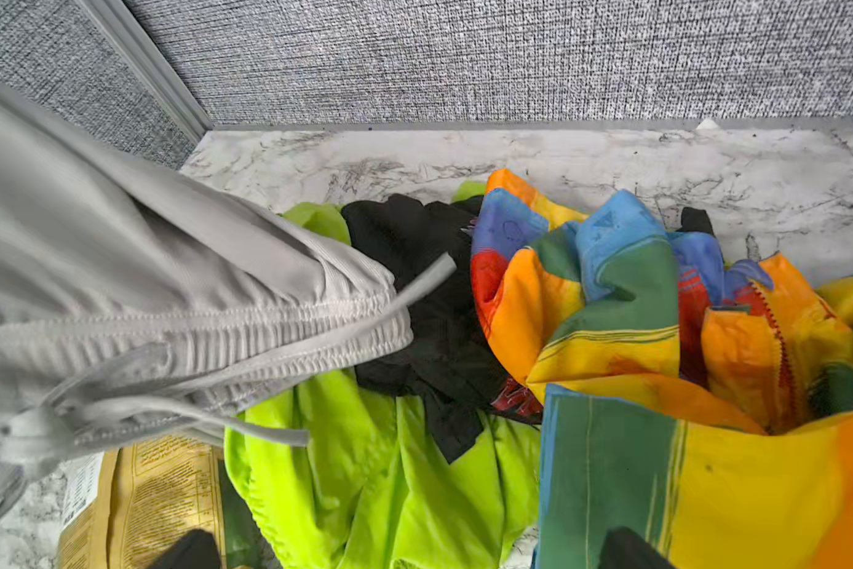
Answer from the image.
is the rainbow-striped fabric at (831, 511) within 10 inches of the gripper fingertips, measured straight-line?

yes

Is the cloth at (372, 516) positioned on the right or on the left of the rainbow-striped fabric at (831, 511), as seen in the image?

left

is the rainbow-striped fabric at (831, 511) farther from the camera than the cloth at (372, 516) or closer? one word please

closer

